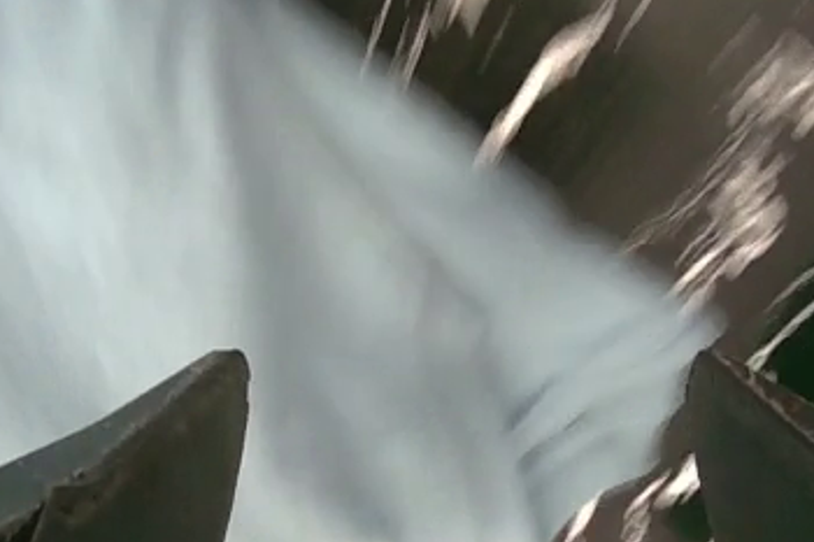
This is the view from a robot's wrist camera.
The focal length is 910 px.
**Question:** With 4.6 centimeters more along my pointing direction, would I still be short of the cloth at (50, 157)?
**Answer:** Yes.

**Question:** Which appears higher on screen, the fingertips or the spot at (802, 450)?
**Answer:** The fingertips.

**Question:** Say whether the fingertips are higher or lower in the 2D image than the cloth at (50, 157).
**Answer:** Lower.

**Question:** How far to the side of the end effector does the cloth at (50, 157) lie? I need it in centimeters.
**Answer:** Left: 11.6 centimeters.

